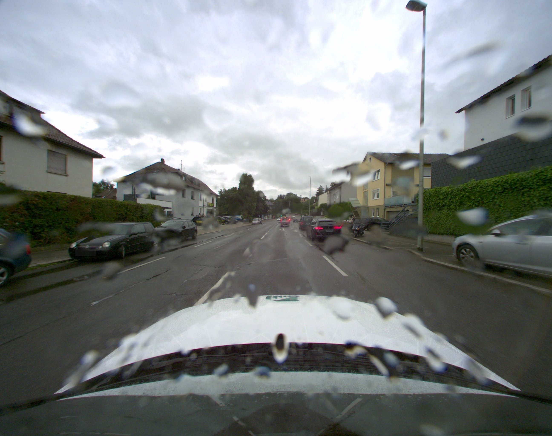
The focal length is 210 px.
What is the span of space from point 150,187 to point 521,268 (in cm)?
3641

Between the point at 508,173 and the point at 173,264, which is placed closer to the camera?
the point at 173,264

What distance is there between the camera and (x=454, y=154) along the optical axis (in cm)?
1108

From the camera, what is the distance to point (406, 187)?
2793cm

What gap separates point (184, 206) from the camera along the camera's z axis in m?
34.0

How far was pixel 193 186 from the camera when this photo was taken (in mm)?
37717

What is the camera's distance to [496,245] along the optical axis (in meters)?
5.07

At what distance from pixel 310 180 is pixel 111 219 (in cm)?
3607

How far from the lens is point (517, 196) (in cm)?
750

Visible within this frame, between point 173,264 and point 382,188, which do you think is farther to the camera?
point 382,188

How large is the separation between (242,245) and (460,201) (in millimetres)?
11057

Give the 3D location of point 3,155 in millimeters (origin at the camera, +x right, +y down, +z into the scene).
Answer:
(-15935, -3508, 11894)

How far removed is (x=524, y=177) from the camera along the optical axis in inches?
285

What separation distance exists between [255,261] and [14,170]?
16345 millimetres

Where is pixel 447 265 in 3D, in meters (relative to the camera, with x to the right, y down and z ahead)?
(5.14, 1.46, 6.32)

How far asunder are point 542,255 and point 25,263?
11.8 meters

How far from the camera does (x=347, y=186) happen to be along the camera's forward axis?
4840 centimetres

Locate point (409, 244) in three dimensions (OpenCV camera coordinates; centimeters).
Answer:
(644, 139, 1028)

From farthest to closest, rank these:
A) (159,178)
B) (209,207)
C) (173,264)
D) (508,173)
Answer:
(209,207)
(159,178)
(508,173)
(173,264)

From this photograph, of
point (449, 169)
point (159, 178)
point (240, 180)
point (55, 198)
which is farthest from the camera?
point (240, 180)

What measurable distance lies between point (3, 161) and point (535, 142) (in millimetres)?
25657

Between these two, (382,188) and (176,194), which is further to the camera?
(176,194)

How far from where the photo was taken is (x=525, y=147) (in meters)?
7.83
